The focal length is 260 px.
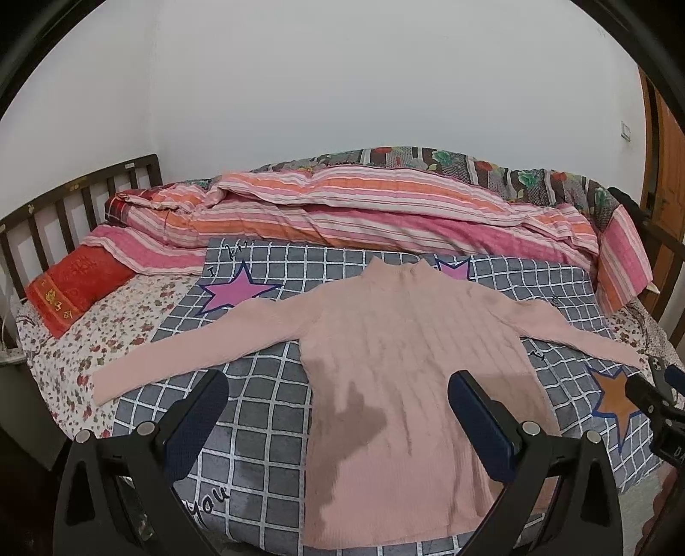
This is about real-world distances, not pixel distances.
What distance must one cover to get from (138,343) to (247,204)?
0.42 m

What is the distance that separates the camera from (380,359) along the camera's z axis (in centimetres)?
35.7

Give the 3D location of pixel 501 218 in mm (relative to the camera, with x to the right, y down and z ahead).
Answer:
(390, -190, 527)

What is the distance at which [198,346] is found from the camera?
14.35 inches

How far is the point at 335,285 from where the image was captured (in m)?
0.52

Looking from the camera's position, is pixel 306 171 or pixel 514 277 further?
pixel 306 171

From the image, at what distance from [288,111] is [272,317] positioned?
0.72 metres

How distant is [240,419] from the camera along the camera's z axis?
27.7 cm

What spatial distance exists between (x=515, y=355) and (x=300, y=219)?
521 mm

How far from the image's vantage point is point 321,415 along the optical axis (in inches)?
11.19

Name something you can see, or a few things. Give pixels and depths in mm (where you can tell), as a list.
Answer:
- white wall (342,77): 622 mm
- red pillow (73,286)
- grey checked blanket (257,427): 272 mm
- floral sheet (86,333)
- pink star (239,286): 533 mm
- pink-orange striped quilt (363,210): 569 mm

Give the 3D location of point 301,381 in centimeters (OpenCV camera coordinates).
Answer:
(-5.0, 11.1, 33.2)

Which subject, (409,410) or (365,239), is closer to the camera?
(409,410)

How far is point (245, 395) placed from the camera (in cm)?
30.4

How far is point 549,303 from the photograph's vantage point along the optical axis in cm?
45.1

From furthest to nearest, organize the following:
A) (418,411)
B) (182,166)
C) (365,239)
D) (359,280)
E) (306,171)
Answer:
(182,166)
(306,171)
(365,239)
(359,280)
(418,411)

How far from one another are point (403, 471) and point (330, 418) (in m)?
0.10

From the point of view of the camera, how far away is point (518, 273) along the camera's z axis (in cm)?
51.0
